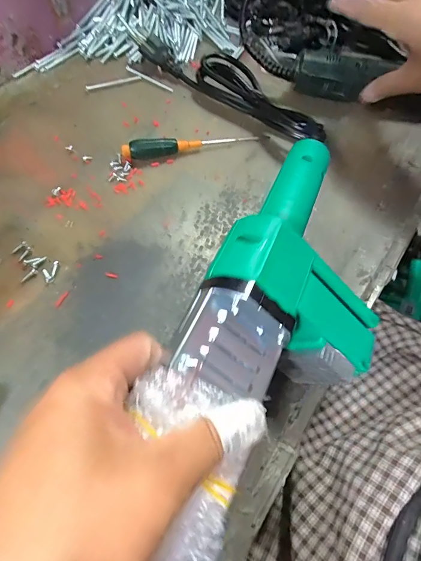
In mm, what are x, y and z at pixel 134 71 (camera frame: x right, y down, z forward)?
(-87, -239, 401)

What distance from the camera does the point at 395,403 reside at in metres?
0.38

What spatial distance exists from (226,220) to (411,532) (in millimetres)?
281

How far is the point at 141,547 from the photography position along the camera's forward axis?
107 mm

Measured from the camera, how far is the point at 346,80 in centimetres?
37.7

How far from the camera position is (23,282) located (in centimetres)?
27.8

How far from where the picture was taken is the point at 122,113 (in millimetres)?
369

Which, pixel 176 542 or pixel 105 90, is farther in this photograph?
pixel 105 90

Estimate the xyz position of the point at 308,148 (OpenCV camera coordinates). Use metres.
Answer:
(0.072, -0.097, 0.258)

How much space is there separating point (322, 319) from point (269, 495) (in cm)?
12.0

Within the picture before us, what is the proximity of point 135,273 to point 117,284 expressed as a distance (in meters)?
0.02

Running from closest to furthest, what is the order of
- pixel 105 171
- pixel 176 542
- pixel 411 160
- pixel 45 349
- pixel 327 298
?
pixel 176 542
pixel 327 298
pixel 45 349
pixel 105 171
pixel 411 160

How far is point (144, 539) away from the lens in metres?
0.11

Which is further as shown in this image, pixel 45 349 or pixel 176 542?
pixel 45 349

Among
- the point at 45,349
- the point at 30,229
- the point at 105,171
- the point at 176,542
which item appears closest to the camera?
the point at 176,542

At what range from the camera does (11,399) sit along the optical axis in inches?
9.59

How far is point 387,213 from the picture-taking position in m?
0.33

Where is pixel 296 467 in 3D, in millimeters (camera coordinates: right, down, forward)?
(82, 179, 336)

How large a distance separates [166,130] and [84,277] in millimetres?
184

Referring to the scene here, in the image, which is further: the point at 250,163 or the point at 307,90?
the point at 307,90

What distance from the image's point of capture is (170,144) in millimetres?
340

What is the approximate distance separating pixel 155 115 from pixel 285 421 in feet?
1.05
